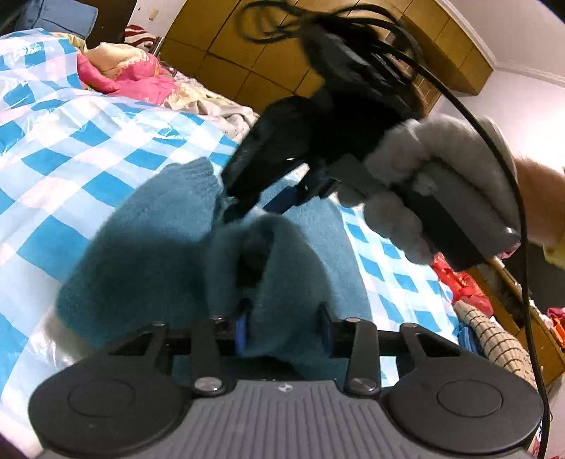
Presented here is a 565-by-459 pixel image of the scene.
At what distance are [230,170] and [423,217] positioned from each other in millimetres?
126

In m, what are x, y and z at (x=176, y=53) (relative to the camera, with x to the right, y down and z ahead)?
(-0.911, -1.615, 1.663)

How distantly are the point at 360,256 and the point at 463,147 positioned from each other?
1.397ft

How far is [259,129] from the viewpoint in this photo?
0.148 metres

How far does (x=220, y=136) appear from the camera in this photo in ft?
1.780

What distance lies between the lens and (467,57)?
164.5 centimetres

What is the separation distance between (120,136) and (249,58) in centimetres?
197.0

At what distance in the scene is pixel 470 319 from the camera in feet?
1.519

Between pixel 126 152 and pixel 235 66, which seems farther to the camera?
pixel 235 66

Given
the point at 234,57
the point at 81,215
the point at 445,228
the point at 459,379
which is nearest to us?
the point at 459,379

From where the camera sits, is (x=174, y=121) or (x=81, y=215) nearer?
(x=81, y=215)

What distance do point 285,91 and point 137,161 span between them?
6.725 feet

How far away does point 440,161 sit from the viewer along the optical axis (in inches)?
4.44

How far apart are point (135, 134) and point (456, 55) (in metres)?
2.853

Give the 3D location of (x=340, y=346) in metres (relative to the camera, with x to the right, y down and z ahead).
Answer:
(0.023, 0.040, 0.097)

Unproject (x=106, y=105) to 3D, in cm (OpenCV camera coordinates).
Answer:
(-31.0, -24.1, 33.5)

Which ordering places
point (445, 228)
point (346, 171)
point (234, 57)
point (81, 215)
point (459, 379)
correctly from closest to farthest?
point (459, 379) → point (445, 228) → point (346, 171) → point (81, 215) → point (234, 57)

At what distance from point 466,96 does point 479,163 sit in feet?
10.945

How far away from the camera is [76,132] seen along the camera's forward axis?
0.288 m

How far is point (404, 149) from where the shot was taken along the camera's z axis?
0.380 feet

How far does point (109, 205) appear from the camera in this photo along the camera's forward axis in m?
0.235

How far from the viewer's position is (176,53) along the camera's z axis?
166.6cm

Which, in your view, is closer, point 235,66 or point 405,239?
point 405,239
